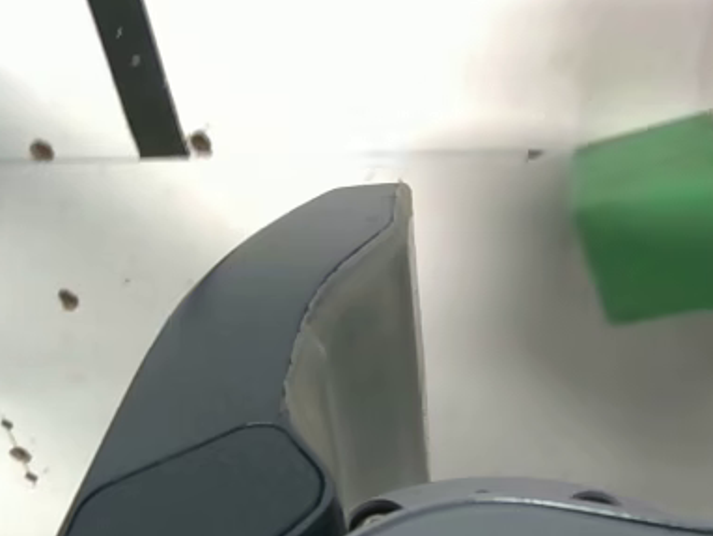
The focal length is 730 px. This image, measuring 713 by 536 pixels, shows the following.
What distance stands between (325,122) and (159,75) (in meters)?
0.057

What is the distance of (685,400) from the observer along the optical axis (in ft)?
0.821

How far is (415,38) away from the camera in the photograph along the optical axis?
0.210 m

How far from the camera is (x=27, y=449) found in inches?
14.67

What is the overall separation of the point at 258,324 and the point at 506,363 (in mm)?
188

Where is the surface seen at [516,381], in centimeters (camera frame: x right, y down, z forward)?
(5.9, 4.2, 26.6)

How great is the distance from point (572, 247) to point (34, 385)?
9.90 inches

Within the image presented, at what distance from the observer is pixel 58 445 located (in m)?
0.363

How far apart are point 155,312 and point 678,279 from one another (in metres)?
0.200

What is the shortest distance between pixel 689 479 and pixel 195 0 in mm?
242

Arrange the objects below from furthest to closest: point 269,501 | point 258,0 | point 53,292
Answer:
point 53,292 > point 258,0 > point 269,501

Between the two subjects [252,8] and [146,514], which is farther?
[252,8]

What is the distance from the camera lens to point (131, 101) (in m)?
0.248

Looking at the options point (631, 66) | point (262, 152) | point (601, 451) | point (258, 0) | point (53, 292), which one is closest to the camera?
point (631, 66)

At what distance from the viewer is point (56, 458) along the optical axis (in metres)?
0.370

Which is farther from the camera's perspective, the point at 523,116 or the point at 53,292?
the point at 53,292

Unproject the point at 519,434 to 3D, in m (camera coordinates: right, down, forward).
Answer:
(0.063, 0.064, 0.279)

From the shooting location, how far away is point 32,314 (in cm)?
31.8

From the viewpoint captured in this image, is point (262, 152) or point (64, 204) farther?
point (64, 204)

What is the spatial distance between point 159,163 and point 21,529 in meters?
0.267

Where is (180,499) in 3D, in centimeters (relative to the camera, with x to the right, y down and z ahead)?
(-1.7, 2.2, 7.0)

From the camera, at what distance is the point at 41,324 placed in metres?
0.320

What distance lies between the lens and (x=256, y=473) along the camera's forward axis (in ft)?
0.233
